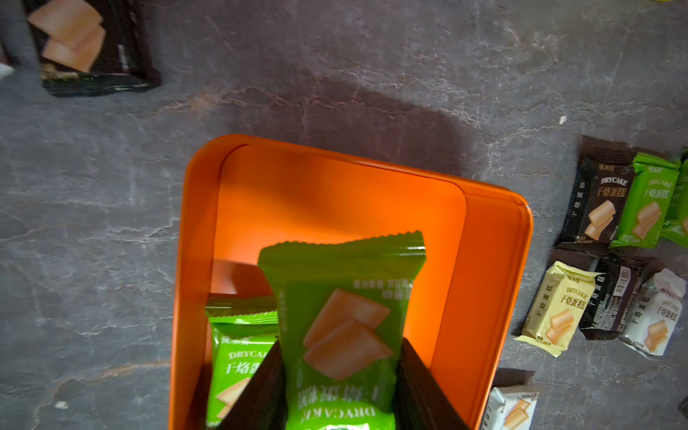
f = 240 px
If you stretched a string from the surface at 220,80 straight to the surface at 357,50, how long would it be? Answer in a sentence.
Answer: As the crow flies, the surface at 220,80 to the surface at 357,50 is 0.089 metres.
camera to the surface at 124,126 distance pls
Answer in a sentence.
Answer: Along the camera's viewing axis, the surface at 124,126 is 0.143 metres out.
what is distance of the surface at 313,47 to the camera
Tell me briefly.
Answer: The camera depth at the surface at 313,47 is 0.155 metres.
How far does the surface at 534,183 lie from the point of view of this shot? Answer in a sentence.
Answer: In camera coordinates, the surface at 534,183 has a depth of 0.205 metres.
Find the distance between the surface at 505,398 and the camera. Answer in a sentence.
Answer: From the look of it, the surface at 505,398 is 0.221 metres from the camera.
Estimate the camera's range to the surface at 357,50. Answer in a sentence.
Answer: Relative to the camera, the surface at 357,50 sits at a depth of 0.160 metres.
